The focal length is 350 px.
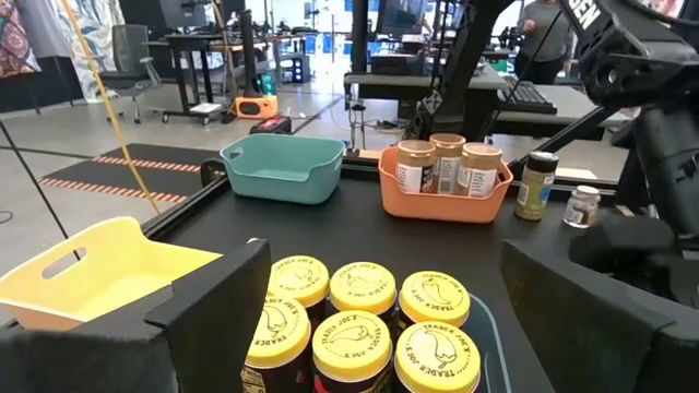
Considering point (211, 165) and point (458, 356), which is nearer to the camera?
point (458, 356)

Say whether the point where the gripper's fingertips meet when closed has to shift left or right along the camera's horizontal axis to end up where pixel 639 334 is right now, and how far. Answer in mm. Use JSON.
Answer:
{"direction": "right", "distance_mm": 40}

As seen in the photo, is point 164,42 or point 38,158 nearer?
point 38,158

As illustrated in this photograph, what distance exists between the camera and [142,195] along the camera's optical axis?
8.057ft

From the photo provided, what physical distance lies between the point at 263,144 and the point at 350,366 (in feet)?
1.881

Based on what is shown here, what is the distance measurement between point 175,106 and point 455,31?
470.2cm

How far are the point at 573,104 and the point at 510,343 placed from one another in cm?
96.5

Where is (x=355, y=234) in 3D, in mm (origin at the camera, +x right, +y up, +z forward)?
(5, -52, 535)

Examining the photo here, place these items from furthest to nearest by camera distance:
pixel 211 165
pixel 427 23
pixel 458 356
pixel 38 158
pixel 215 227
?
pixel 38 158
pixel 427 23
pixel 211 165
pixel 215 227
pixel 458 356

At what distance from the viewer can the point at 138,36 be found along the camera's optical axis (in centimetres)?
373.4

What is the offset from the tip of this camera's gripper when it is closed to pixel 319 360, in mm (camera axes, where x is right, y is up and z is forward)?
(-30, -77, 101)

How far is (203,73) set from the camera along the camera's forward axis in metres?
4.264

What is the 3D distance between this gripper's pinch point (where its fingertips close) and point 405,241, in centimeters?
41.6

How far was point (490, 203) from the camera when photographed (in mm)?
538

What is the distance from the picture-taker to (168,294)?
0.070 meters

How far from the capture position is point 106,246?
0.394 meters

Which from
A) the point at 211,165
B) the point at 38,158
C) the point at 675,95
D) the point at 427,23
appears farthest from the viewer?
the point at 38,158

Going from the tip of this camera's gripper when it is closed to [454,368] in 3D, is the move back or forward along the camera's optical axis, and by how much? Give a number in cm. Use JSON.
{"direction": "forward", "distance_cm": 8.7}

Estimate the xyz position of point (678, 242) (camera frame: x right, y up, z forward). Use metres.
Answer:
(0.219, -0.029, 0.235)

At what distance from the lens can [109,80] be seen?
149.50 inches

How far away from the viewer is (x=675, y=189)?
257mm

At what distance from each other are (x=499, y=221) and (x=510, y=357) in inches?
11.00

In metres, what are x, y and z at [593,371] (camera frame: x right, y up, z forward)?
(0.049, -0.035, 0.071)

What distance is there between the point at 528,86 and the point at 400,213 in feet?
2.916

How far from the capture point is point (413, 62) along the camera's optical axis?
1030mm

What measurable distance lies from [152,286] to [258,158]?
0.355 m

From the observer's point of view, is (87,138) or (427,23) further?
(87,138)
